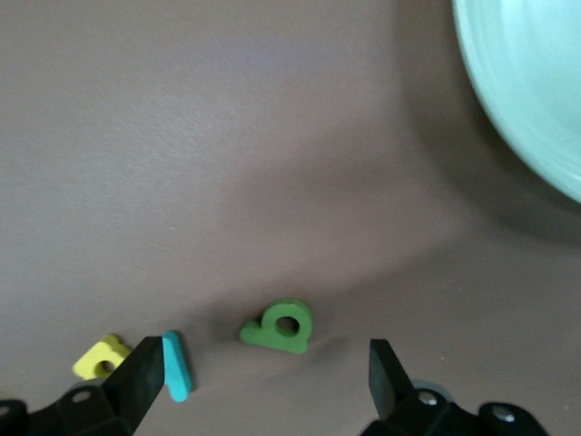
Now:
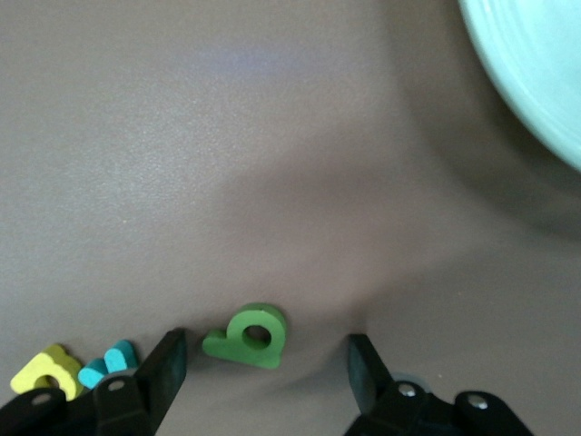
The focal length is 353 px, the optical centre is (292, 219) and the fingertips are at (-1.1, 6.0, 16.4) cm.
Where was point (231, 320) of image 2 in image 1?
[265, 312]
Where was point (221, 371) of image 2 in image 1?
[257, 355]
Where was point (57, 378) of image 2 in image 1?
[113, 363]
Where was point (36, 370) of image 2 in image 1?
[95, 356]
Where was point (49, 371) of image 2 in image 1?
[106, 357]
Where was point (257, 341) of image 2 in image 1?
[287, 330]
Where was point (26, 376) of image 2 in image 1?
[87, 362]
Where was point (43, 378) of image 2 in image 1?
[100, 363]
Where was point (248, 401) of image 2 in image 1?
[279, 382]
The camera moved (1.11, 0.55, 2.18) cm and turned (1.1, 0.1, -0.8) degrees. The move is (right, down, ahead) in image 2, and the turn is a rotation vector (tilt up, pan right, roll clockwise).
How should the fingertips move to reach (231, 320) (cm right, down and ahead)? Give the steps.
Match in image 1: (265, 312)
Lens distortion: small
Without the rotation = (265, 312) rotated by (-1.1, -0.1, 0.8) degrees = (263, 319)
Shift in x = 263 - 231 = 32 px
Pixels from centre = 263 - 292 = -29 px
Depth = (focal length · move right - pixels from centre · move ahead) / shift = (353 · 1.11 - (-29) · 2.18) / 32 = (391.83 - (-63.22)) / 32 = 455.05 / 32 = 14.2 cm
Right of the camera = (x - centre x) · depth / focal length = (231 - 292) · 14.2 / 353 = -2.5 cm
Down from the camera = (y - centre y) · depth / focal length = (320 - 219) · 14.2 / 353 = 4.1 cm
From the fingertips = (right, down, depth) - fingertips = (-2.5, 4.1, 14.2) - (-1.1, 6.0, 16.4) = (-1.4, -1.9, -2.2) cm
If I closed now, would that point be between the fingertips? no
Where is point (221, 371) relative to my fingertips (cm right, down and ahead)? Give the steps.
Match in image 1: (257, 355)
Lens distortion: small
Without the rotation = (257, 355) rotated by (-1.1, -0.1, 0.8) degrees = (254, 362)
Shift in x = 254 - 221 = 33 px
Pixels from centre = 254 - 292 = -38 px
Depth = (focal length · move right - pixels from centre · move ahead) / shift = (353 · 1.11 - (-38) · 2.18) / 33 = (391.83 - (-82.84)) / 33 = 474.67 / 33 = 14.4 cm
Right of the camera = (x - centre x) · depth / focal length = (221 - 292) · 14.4 / 353 = -2.9 cm
Down from the camera = (y - centre y) · depth / focal length = (371 - 219) · 14.4 / 353 = 6.2 cm
From the fingertips = (right, down, depth) - fingertips = (-2.9, 6.2, 14.4) - (-1.1, 6.0, 16.4) = (-1.8, 0.2, -2.0) cm
If I closed now, would that point be between the fingertips? yes
